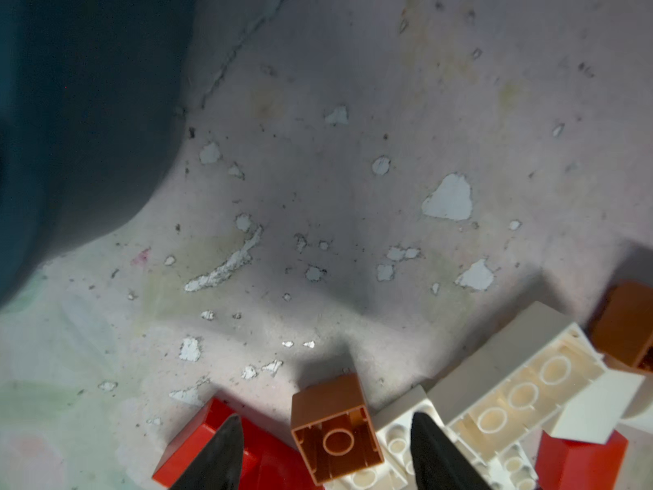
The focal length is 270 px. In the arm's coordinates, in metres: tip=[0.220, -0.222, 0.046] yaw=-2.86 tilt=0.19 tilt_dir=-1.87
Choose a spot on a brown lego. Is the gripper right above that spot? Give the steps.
Brown lego: at (332, 427)
Going straight down, the gripper lands at: (315, 359)
Gap right in the picture ≈ 0.006 m
Gap up in the picture ≈ -0.015 m
Picture right, in the arm's axes = (cos(yaw), sin(yaw)) = (cos(-2.86), sin(-2.86)) = (-0.961, -0.278)
Picture up, in the arm's axes = (-sin(yaw), cos(yaw)) = (0.278, -0.961)
Move = gap right * picture right + gap up * picture up = 0.006 * (-0.961, -0.278) + (-0.015) * (0.278, -0.961) = (-0.010, 0.013) m
New position = tip + move = (0.220, -0.222) + (-0.010, 0.013) = (0.210, -0.209) m
Length of the move = sqrt((-0.010)^2 + 0.013^2) = 0.016 m
Lined up (within 0.02 m)? 0.016 < 0.02, so yes
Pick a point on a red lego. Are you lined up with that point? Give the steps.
Red lego: at (574, 465)
Going straight down, the gripper lands at: (315, 359)
Gap right in the picture ≈ 0.131 m
Gap up in the picture ≈ -0.055 m
Picture right, in the arm's axes = (cos(yaw), sin(yaw)) = (cos(-2.86), sin(-2.86)) = (-0.961, -0.278)
Picture up, in the arm's axes = (-sin(yaw), cos(yaw)) = (0.278, -0.961)
Move = gap right * picture right + gap up * picture up = 0.131 * (-0.961, -0.278) + (-0.055) * (0.278, -0.961) = (-0.141, 0.016) m
New position = tip + move = (0.220, -0.222) + (-0.141, 0.016) = (0.079, -0.206) m
Length of the move = sqrt((-0.141)^2 + 0.016^2) = 0.142 m
Lined up (within 0.02 m)? 0.142 >= 0.02, so no
